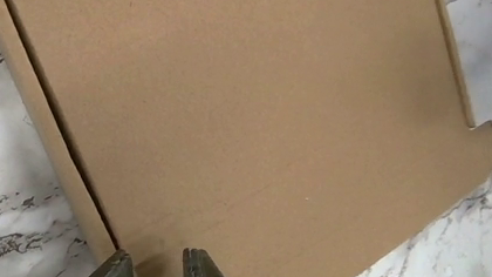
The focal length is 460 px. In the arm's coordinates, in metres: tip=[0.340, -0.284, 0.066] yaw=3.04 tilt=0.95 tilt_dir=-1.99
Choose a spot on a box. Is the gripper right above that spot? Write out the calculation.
Box: pixel (239, 81)
Spot straight below the gripper: (143, 255)
Offset right in the picture: about 0.038 m
Offset up in the picture: about 0.064 m
Picture right, in the arm's axes = (cos(yaw), sin(yaw)) = (cos(3.04), sin(3.04)) = (-0.995, 0.101)
Picture up, in the arm's axes = (-sin(yaw), cos(yaw)) = (-0.101, -0.995)
Move = offset right * picture right + offset up * picture up = 0.038 * (-0.995, 0.101) + 0.064 * (-0.101, -0.995) = (-0.044, -0.060) m
Goal = tip + move = (0.340, -0.284) + (-0.044, -0.060) = (0.296, -0.344) m
Distance to move = sqrt((-0.044)^2 + (-0.060)^2) = 0.074 m
Lined up (within 0.02 m)? 0.074 >= 0.02, so no
